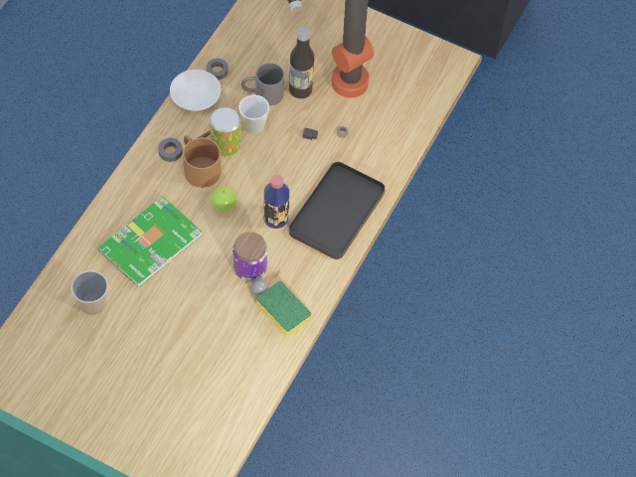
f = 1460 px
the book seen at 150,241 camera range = 3.43m
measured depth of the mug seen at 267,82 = 3.69m
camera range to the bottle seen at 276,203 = 3.38m
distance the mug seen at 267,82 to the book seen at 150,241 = 0.55m
